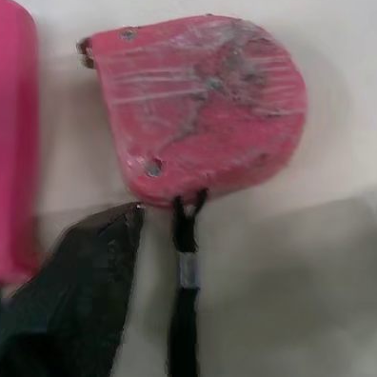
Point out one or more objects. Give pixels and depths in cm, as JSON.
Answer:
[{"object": "tape measure", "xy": [201, 105], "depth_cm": 10.3}]

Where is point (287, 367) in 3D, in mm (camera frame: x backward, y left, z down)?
(-89, -24, 43)

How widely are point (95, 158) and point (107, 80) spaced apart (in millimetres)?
24

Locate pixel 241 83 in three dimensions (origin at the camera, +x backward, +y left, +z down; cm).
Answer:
(-10.5, -1.5, -3.0)

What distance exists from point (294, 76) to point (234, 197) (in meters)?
0.040

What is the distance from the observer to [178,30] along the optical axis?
11.5 centimetres

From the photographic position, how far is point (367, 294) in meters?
0.094

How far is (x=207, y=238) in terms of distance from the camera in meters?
0.105

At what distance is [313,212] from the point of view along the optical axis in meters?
0.105

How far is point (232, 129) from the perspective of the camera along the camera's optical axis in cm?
9.9

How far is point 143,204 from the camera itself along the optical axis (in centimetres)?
10.7

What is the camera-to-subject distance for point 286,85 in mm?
105

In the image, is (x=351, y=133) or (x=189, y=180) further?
(x=351, y=133)

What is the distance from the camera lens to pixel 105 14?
0.466 feet

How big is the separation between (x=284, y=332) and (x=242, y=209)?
0.115ft

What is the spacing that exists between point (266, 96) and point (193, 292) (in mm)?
57
